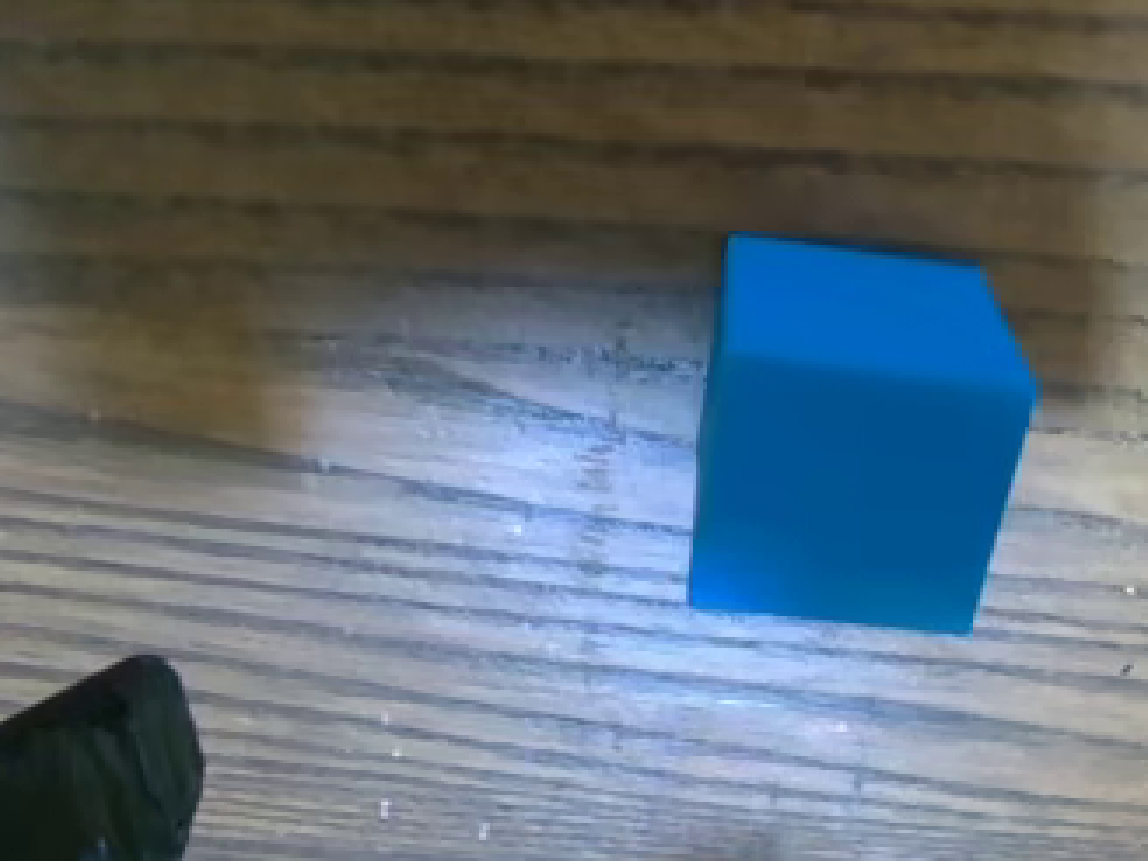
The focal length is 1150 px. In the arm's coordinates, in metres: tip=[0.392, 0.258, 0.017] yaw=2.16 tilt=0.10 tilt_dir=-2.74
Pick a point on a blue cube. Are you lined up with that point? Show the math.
Blue cube: pixel (852, 428)
Where the gripper would land: (746, 523)
Offset right in the picture ~ 0.009 m
Offset up in the picture ~ 0.026 m
Picture right, in the arm's axes = (cos(yaw), sin(yaw)) = (cos(2.16), sin(2.16)) = (-0.556, 0.831)
Picture up, in the arm's axes = (-sin(yaw), cos(yaw)) = (-0.831, -0.556)
Move = offset right * picture right + offset up * picture up = 0.009 * (-0.556, 0.831) + 0.026 * (-0.831, -0.556) = (-0.027, -0.007) m
Goal = tip + move = (0.392, 0.258) + (-0.027, -0.007) = (0.365, 0.251) m
Length of the move = sqrt((-0.027)**2 + (-0.007)**2) = 0.028 m
Lined up (within 0.02 m)? 0.028 >= 0.02, so no
